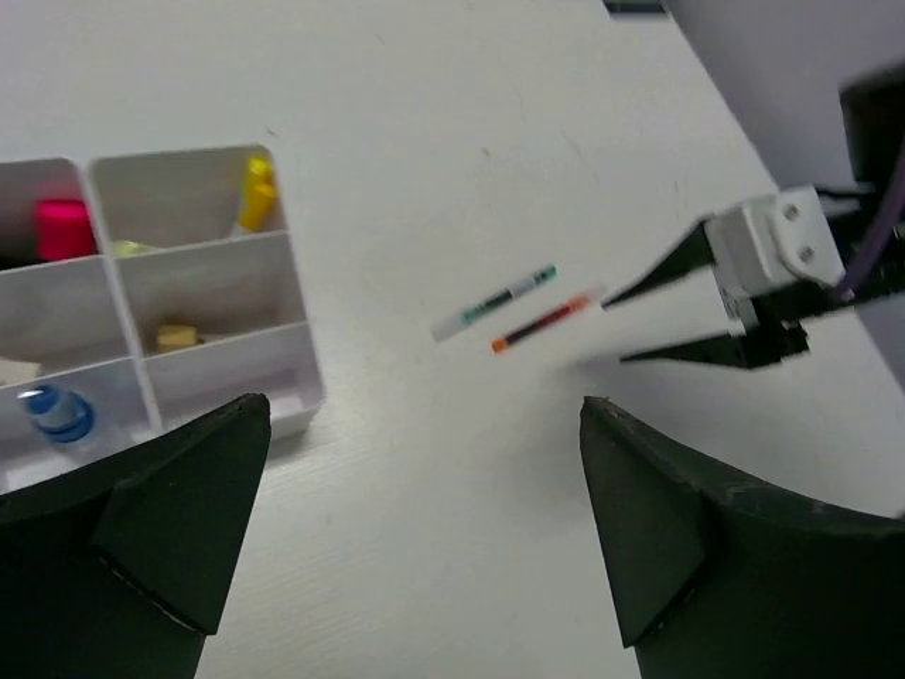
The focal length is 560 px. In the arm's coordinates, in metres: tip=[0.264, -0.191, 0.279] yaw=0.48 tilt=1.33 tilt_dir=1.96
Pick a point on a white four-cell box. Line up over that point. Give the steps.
White four-cell box: pixel (82, 318)
Where the gripper would land: (300, 522)
Offset right in the image ≈ -0.149 m
Offset up in the image ≈ 0.107 m
Image right, in the arm's axes = (cos(yaw), sin(yaw)) = (cos(0.48), sin(0.48)) = (0.887, 0.462)
Image up, in the arm's axes = (-sin(yaw), cos(yaw)) = (-0.462, 0.887)
Move = offset right × image right + offset up × image up = -0.149 × (0.887, 0.462) + 0.107 × (-0.462, 0.887) = (-0.182, 0.026) m
New position = tip + move = (0.264, -0.191) + (-0.182, 0.026) = (0.082, -0.165) m
Length of the move = √((-0.182)² + 0.026²) = 0.184 m
Lined up before the move (within 0.02 m)? 0.184 ≥ 0.02, so no
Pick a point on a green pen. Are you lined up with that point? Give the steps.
Green pen: pixel (441, 331)
Where the gripper would land: (300, 522)
Offset right in the image ≈ 0.099 m
Offset up in the image ≈ 0.157 m
Image right, in the arm's axes = (cos(yaw), sin(yaw)) = (cos(0.48), sin(0.48)) = (0.887, 0.462)
Image up, in the arm's axes = (-sin(yaw), cos(yaw)) = (-0.462, 0.887)
Move = offset right × image right + offset up × image up = 0.099 × (0.887, 0.462) + 0.157 × (-0.462, 0.887) = (0.015, 0.185) m
New position = tip + move = (0.264, -0.191) + (0.015, 0.185) = (0.279, -0.006) m
Length of the move = √(0.015² + 0.185²) = 0.186 m
Lined up (within 0.02 m)? 0.186 ≥ 0.02, so no
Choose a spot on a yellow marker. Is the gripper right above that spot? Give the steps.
Yellow marker: pixel (262, 197)
Where the gripper would land: (300, 522)
Offset right in the image ≈ -0.055 m
Offset up in the image ≈ 0.169 m
Image right, in the arm's axes = (cos(yaw), sin(yaw)) = (cos(0.48), sin(0.48)) = (0.887, 0.462)
Image up, in the arm's axes = (-sin(yaw), cos(yaw)) = (-0.462, 0.887)
Move = offset right × image right + offset up × image up = -0.055 × (0.887, 0.462) + 0.169 × (-0.462, 0.887) = (-0.127, 0.124) m
New position = tip + move = (0.264, -0.191) + (-0.127, 0.124) = (0.137, -0.067) m
Length of the move = √((-0.127)² + 0.124²) = 0.177 m
Lined up (within 0.02 m)? 0.177 ≥ 0.02, so no
